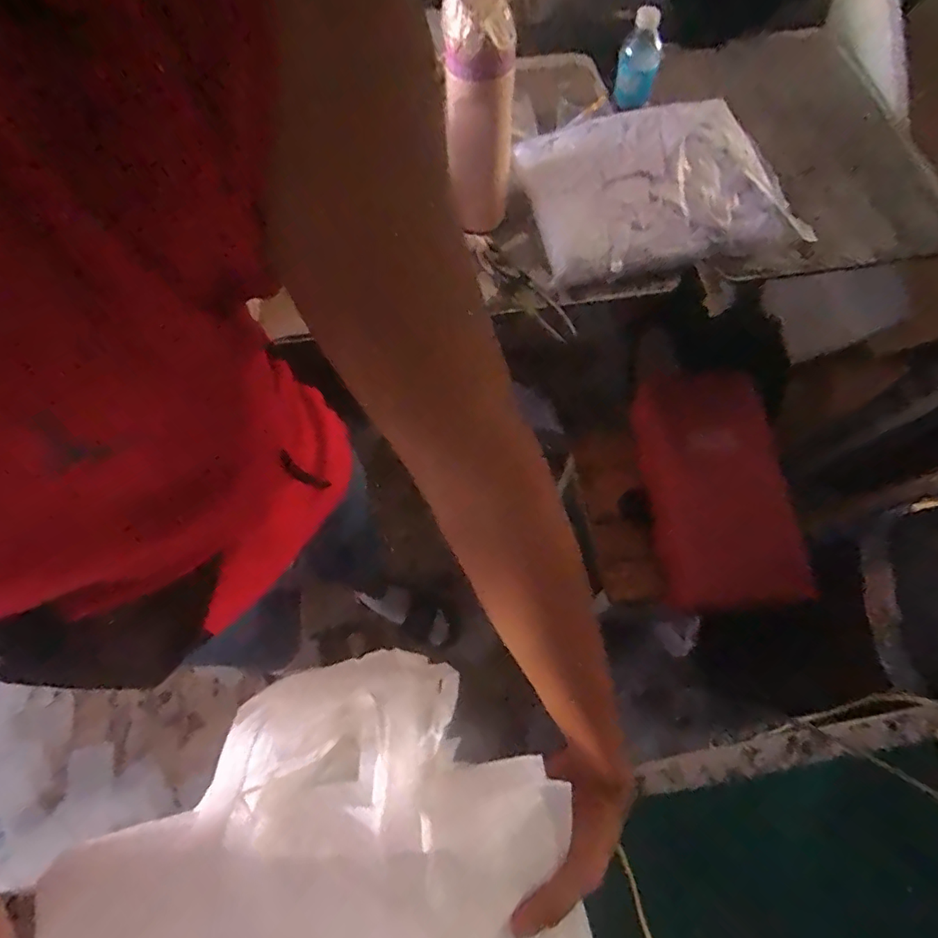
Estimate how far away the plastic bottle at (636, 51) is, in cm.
81.9
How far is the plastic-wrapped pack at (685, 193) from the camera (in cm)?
74.7
